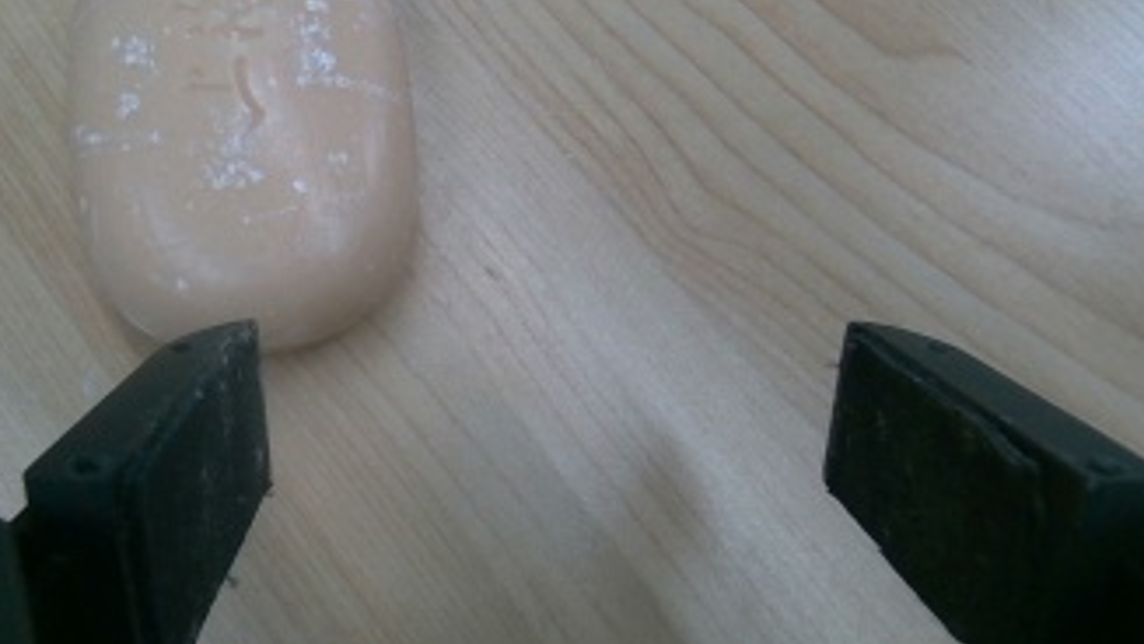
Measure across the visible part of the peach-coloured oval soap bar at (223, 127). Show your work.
True size ≈ 5.4 cm
Edge pixels: (71, 127), (411, 127)
Size in pixels = 411 - 71 = 340 px
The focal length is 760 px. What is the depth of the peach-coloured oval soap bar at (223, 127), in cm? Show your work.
Depth = focal length × true size / size in pixels = 760 × 5.4 / 340 = 12.1 cm
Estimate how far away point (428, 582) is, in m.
0.126
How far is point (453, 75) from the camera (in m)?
0.155
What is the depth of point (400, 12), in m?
0.159
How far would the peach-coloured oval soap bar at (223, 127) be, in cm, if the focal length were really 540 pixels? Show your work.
Depth = focal length × true size / size in pixels = 540 × 5.4 / 340 = 8.6 cm
